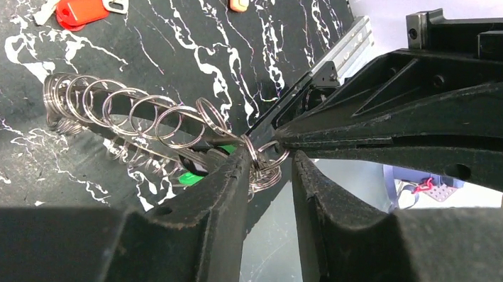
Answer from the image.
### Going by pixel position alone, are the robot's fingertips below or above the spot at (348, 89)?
The robot's fingertips appear below the spot at (348, 89) in the frame.

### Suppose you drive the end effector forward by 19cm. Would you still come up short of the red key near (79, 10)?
no

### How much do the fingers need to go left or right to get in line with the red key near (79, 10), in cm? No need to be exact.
The lateral shift required before the jaws line up with the red key near (79, 10) is 16cm to the left.

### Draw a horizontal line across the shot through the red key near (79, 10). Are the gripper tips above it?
No.

